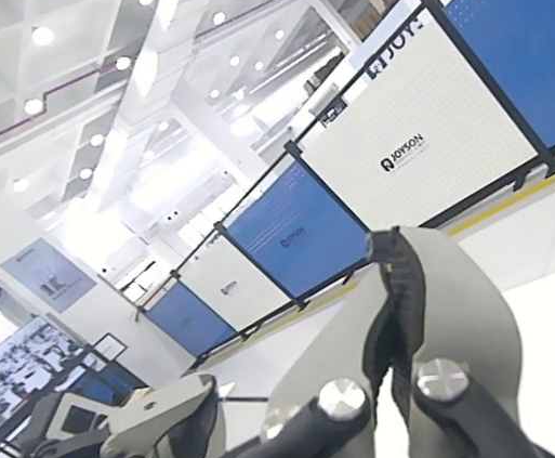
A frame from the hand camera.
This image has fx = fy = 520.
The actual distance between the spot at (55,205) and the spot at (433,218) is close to five hundred ninety-eight centimetres.
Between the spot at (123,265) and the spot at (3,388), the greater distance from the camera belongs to the spot at (123,265).
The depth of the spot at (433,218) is two hundred ninety-six centimetres.
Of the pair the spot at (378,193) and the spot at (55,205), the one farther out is the spot at (55,205).
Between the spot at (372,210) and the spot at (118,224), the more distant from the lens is the spot at (118,224).
